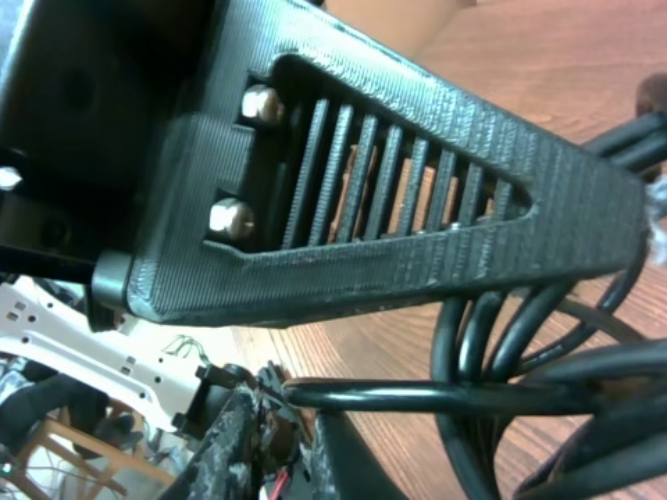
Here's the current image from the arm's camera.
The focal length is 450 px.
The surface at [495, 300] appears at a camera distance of 0.075 metres.
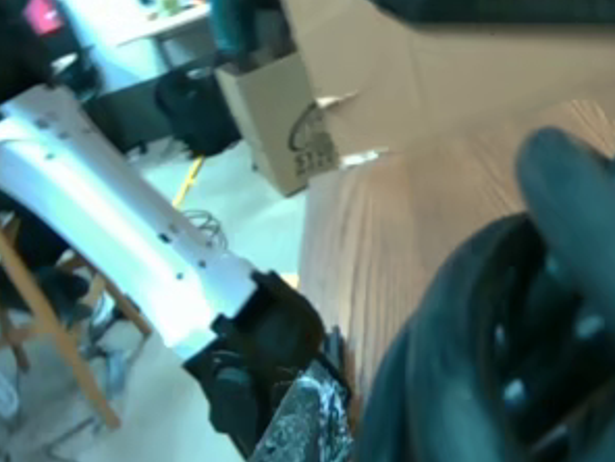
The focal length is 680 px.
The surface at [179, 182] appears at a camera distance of 3.770 metres.
